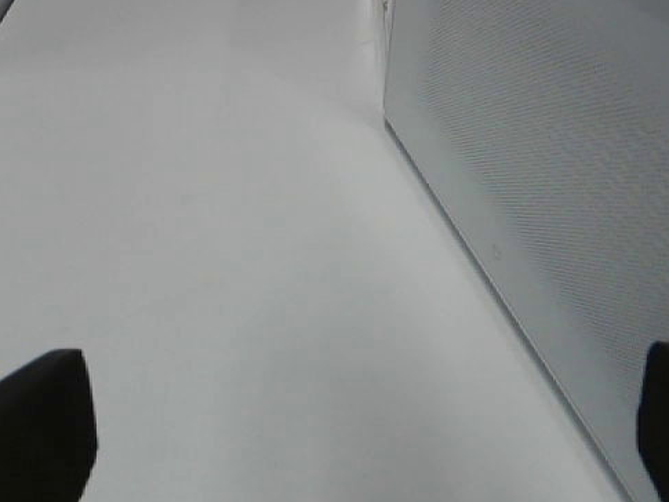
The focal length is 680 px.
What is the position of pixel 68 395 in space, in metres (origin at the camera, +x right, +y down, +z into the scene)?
(-0.043, 0.023, 0.114)

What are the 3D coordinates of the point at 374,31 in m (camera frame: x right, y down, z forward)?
(0.036, -0.196, 0.598)

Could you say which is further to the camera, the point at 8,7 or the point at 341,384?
the point at 8,7

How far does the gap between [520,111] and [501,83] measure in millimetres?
21

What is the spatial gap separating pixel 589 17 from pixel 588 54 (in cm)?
1.5

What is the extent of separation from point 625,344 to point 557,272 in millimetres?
53

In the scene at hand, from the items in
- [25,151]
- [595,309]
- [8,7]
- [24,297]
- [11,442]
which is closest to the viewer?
[11,442]

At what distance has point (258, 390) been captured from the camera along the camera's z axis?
0.376 metres

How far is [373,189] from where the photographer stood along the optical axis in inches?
18.72

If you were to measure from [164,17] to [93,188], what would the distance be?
0.212m

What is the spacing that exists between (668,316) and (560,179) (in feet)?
0.269

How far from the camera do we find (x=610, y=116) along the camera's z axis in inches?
11.05

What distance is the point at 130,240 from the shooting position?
443 millimetres

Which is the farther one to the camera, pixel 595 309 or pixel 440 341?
pixel 440 341

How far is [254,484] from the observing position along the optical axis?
34.4 cm

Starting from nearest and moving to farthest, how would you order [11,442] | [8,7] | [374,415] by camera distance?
1. [11,442]
2. [374,415]
3. [8,7]

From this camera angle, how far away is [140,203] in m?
0.465

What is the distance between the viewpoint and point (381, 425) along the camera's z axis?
1.195ft

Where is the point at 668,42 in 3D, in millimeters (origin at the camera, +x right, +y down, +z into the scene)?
(122, -76, 241)

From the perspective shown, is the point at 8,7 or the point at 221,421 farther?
the point at 8,7

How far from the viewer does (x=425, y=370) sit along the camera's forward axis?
385 mm

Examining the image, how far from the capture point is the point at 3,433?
0.316 ft

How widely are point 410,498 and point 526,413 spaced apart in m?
0.080
